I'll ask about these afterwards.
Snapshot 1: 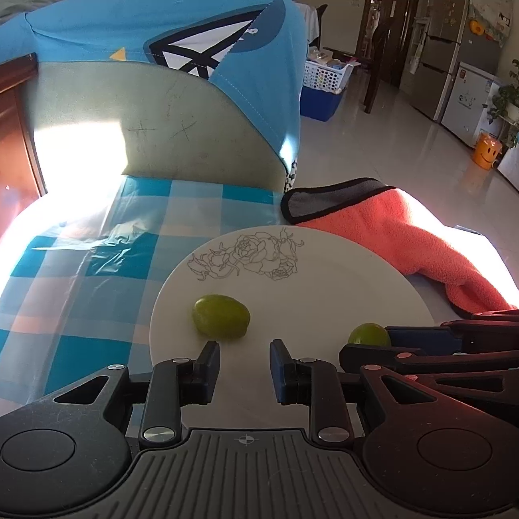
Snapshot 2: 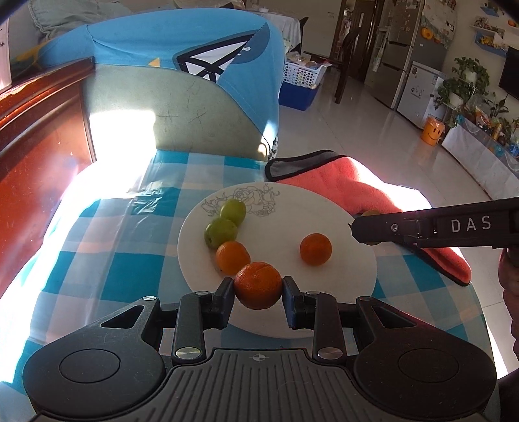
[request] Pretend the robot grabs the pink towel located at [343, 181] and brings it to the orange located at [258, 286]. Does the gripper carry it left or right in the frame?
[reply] left
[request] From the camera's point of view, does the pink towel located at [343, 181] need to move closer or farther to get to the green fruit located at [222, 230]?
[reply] closer
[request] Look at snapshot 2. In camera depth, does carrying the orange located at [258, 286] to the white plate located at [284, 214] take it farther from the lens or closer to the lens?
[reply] farther
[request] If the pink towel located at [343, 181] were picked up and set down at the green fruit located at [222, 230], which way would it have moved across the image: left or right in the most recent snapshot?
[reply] left
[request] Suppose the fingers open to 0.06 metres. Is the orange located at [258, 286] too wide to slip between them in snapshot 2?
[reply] nope
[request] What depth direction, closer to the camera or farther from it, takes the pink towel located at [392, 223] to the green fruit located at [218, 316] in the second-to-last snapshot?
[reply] closer
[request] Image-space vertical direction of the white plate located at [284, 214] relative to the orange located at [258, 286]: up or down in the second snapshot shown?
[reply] up
